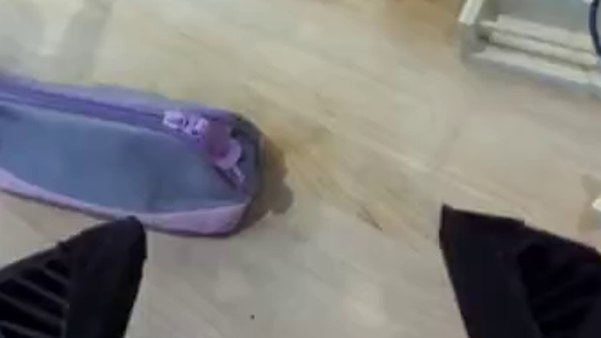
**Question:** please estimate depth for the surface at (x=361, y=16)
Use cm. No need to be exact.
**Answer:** 47 cm

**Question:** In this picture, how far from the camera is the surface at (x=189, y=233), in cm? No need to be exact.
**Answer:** 43 cm

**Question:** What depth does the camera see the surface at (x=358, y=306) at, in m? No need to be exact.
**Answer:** 0.38 m

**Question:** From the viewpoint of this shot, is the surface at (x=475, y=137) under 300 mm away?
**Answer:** no

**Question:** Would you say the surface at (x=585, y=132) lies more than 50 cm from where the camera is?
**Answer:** no

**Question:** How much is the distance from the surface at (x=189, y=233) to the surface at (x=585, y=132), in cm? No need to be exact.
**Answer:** 26 cm

